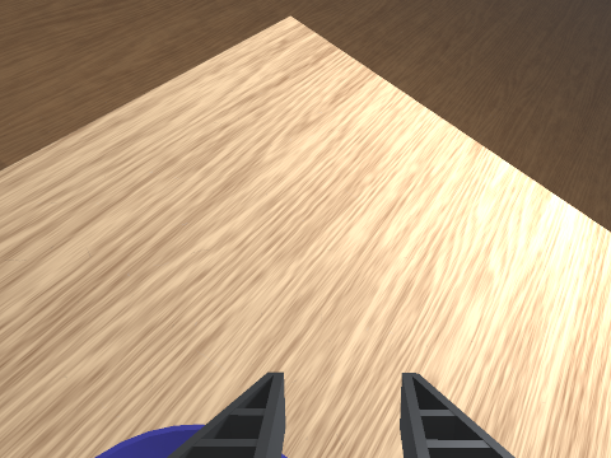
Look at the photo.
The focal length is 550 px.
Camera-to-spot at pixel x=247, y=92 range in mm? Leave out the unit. 558
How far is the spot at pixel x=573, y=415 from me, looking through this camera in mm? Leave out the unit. 436
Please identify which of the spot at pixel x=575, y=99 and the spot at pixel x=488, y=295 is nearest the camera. spot at pixel x=488, y=295
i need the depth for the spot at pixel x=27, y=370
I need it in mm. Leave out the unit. 334
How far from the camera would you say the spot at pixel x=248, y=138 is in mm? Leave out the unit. 517
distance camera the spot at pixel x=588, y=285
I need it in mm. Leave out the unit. 543
